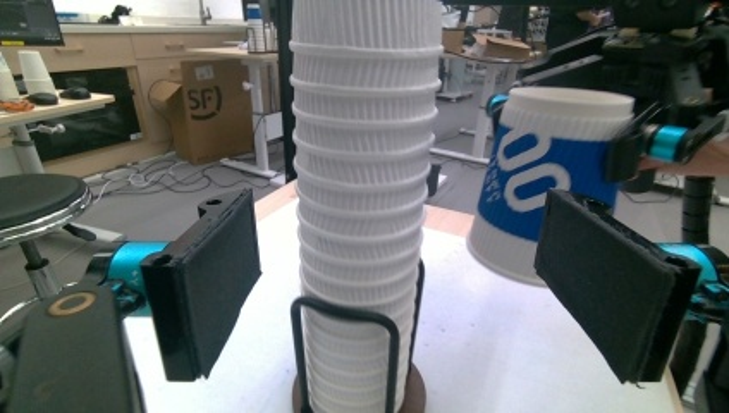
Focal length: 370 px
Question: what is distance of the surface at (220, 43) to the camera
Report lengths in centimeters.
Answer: Maybe 276.1 cm.

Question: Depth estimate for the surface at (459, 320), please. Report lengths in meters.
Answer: 0.392 m.

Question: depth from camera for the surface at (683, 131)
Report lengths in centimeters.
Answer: About 16.3 cm from the camera.

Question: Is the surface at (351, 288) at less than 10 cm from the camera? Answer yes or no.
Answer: no

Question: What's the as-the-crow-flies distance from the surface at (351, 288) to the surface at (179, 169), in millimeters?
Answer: The distance is about 2486 mm.

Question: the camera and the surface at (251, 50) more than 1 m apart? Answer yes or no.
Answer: yes

